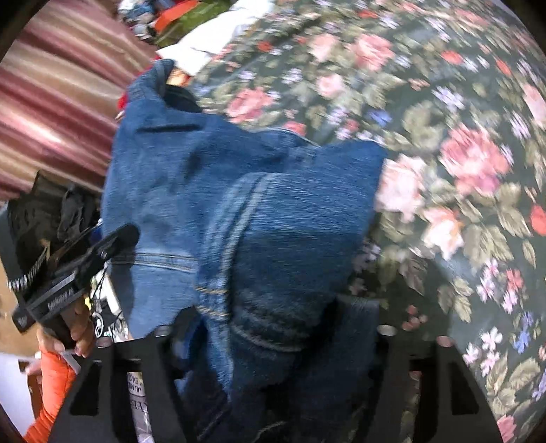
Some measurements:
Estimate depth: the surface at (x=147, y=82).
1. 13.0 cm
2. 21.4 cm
1. 13.0 cm
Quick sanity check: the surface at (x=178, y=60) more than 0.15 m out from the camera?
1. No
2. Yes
2. Yes
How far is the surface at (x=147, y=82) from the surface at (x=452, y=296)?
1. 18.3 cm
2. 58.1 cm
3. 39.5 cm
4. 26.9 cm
4. 26.9 cm
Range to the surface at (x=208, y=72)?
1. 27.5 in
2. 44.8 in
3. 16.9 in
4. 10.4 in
4. 10.4 in
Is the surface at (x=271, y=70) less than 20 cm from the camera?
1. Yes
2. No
2. No
